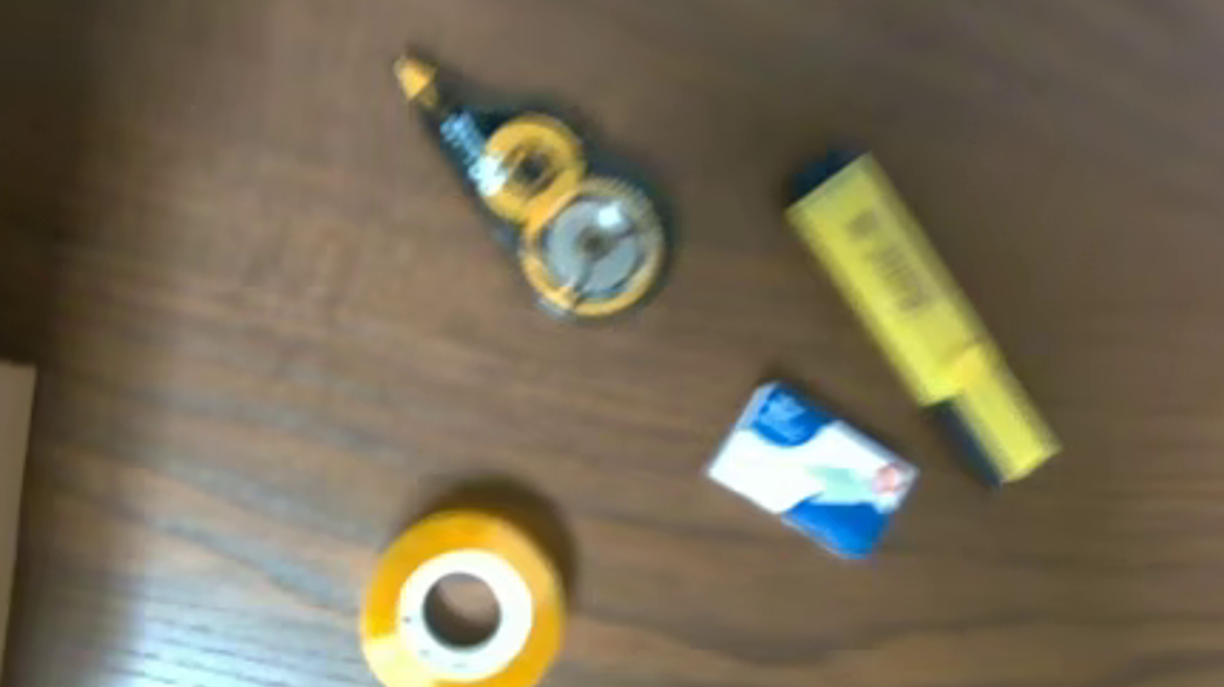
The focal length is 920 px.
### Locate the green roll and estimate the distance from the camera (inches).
not in frame

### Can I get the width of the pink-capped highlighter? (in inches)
pink-capped highlighter not found

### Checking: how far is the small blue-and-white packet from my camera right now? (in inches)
approximately 10.6in

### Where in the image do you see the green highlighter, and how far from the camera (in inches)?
green highlighter not found

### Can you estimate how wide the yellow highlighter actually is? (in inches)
approximately 1.2in

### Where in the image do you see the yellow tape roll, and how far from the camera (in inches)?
[458, 614], 10.7in

